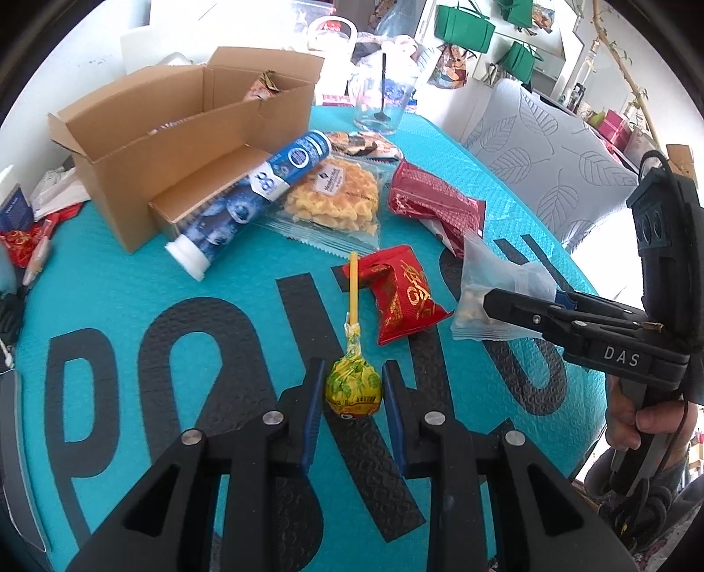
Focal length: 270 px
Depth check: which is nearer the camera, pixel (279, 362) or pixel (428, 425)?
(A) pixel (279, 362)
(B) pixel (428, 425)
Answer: B
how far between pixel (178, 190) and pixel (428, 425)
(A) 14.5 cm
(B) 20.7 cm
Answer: B
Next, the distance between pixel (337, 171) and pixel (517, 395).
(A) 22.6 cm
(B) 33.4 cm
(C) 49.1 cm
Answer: A
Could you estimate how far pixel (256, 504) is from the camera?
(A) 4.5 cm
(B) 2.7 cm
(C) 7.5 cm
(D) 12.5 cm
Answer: A
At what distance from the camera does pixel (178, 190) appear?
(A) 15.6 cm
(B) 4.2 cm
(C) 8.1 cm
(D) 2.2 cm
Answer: A
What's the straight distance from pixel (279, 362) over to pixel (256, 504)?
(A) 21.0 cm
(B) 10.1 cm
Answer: B
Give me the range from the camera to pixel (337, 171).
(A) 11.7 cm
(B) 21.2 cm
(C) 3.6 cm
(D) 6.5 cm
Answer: B
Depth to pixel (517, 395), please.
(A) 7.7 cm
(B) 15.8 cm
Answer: B
